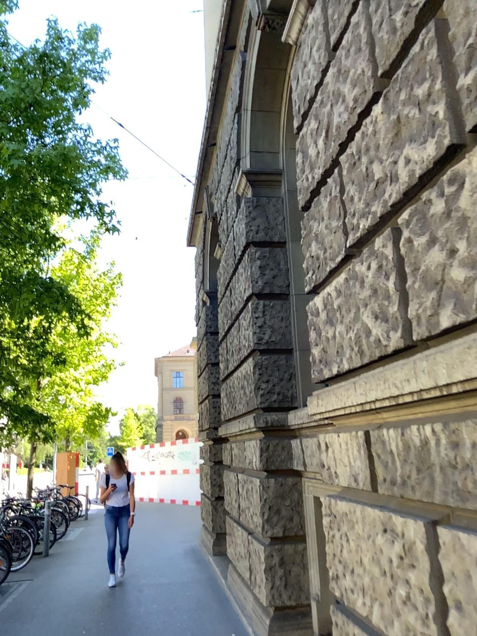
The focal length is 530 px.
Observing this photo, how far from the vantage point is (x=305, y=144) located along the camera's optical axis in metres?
2.97

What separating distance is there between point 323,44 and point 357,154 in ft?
2.65

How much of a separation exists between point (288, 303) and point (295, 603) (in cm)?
248

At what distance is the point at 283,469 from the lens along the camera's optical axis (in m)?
4.36

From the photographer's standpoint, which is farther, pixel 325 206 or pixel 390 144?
pixel 325 206

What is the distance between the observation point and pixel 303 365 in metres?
4.50

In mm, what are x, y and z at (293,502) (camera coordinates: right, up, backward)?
(443, -1531, -4363)

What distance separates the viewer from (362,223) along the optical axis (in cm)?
218

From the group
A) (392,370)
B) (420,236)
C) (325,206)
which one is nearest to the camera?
(420,236)

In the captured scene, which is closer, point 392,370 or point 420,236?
point 420,236

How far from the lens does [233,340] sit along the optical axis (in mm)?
4945

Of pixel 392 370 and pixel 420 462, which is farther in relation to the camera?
pixel 392 370

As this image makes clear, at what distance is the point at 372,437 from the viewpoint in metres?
2.09

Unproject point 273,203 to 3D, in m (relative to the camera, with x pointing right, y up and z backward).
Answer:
(0.32, 1.06, -5.00)

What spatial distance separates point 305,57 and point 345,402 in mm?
1934

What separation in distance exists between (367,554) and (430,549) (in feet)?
1.75

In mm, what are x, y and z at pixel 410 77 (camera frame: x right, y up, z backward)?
(574, 806, -1782)

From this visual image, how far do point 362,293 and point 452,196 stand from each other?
72 cm

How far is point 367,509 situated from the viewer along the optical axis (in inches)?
83.5

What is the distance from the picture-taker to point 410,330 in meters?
1.78

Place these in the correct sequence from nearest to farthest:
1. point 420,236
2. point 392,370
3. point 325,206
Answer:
point 420,236
point 392,370
point 325,206

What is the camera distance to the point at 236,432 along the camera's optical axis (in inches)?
189

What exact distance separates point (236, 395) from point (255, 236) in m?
1.47
